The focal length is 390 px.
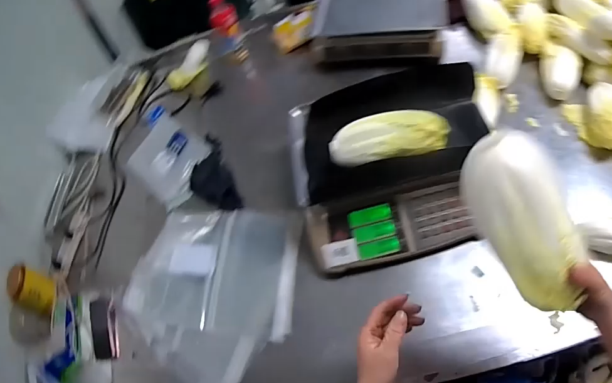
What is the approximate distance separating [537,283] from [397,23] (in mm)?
774

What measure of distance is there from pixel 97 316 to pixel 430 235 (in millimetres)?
807

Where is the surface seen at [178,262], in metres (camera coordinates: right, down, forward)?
(-0.289, 0.148, 0.814)

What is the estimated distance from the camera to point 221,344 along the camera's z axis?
0.697 m

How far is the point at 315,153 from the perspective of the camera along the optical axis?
28.90 inches

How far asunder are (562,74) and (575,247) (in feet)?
2.147

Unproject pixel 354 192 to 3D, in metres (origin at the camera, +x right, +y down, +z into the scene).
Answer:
(0.088, 0.002, 0.694)

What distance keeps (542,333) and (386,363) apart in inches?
13.37

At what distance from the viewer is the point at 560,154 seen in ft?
2.242

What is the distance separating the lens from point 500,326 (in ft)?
1.858

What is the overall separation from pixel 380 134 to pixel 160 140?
71.6 centimetres

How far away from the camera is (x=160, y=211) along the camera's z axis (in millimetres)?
932

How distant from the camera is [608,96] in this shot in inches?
25.39

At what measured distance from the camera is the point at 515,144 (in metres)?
0.310

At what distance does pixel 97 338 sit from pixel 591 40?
56.20 inches

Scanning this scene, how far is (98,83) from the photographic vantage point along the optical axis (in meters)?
1.282

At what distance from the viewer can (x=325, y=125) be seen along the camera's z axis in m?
0.795

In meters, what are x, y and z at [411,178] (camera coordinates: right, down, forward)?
(0.193, -0.024, 0.689)
